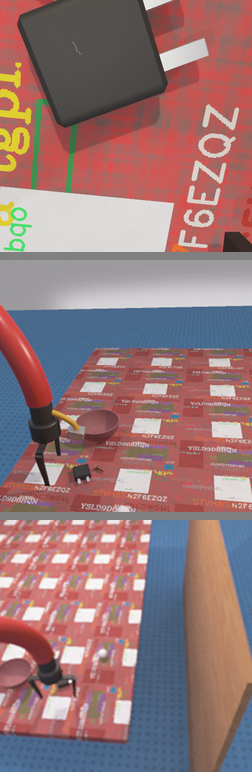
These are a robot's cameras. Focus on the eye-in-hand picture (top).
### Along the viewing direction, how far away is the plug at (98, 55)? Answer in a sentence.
The image puts the plug at (98, 55) at a depth of 3.8 inches.

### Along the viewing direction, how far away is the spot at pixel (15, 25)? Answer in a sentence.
The image puts the spot at pixel (15, 25) at a depth of 4.2 inches.

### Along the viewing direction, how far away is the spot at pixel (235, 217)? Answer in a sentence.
The image puts the spot at pixel (235, 217) at a depth of 5.4 inches.

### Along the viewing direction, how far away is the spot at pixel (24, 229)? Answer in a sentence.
The image puts the spot at pixel (24, 229) at a depth of 5.0 inches.

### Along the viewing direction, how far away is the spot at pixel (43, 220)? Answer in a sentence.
The image puts the spot at pixel (43, 220) at a depth of 5.0 inches.

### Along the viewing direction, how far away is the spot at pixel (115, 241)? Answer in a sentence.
The image puts the spot at pixel (115, 241) at a depth of 5.3 inches.

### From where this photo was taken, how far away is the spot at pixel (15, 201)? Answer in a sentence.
The spot at pixel (15, 201) lies at roughly 4.9 inches from the camera.

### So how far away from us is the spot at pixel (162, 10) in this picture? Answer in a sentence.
The image puts the spot at pixel (162, 10) at a depth of 4.4 inches.

